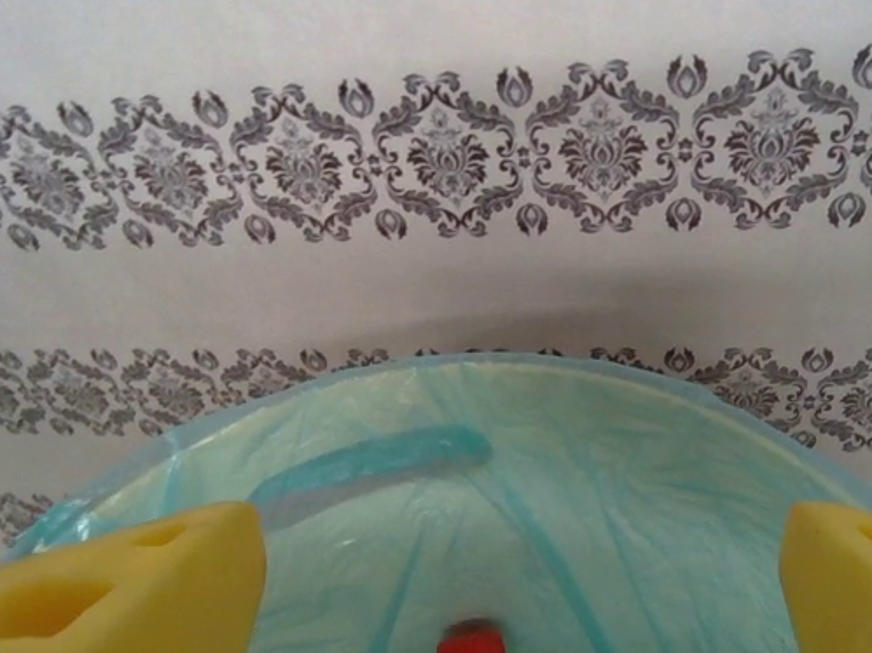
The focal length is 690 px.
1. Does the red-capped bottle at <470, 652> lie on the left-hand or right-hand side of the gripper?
I'm going with left.
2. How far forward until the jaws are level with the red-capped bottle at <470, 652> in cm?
12.9 centimetres ahead.
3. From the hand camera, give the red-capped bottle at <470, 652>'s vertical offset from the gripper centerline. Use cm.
Jog 20.6 centimetres down.
